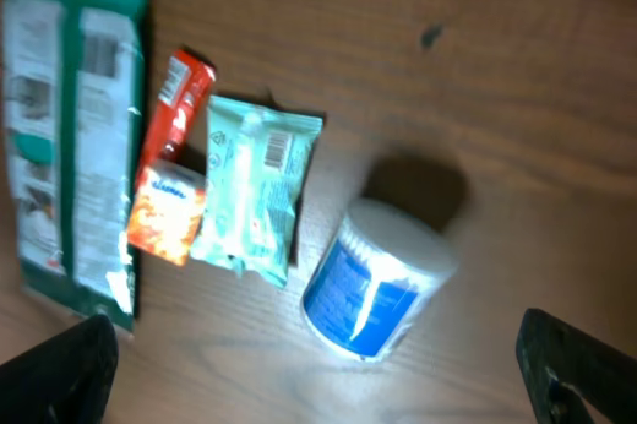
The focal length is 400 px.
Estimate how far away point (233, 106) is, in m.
0.295
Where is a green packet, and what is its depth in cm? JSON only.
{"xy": [260, 137], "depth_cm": 28.5}
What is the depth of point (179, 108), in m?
0.306
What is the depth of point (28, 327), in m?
0.434
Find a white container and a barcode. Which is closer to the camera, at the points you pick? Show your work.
White container: at (385, 266), depth ≈ 22.9 cm
Barcode: at (179, 70), depth ≈ 29.9 cm
Comparison: 22.9 < 29.9
Closer to the camera: white container
